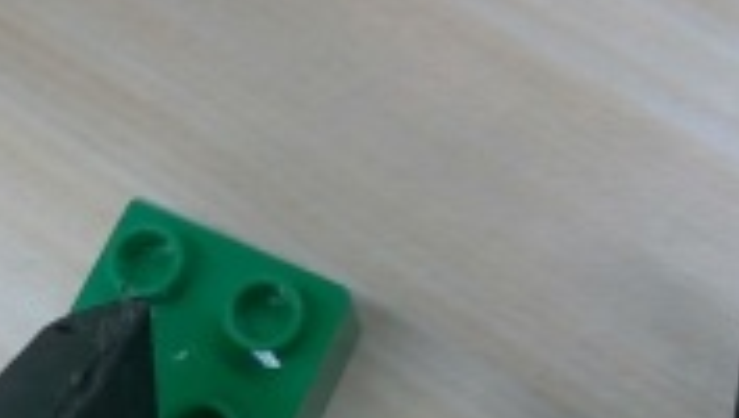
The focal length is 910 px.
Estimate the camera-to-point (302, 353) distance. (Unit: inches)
4.5 inches
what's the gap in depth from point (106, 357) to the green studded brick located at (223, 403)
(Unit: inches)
1.3 inches
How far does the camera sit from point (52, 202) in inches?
5.5 inches
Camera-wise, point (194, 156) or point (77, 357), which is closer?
point (77, 357)
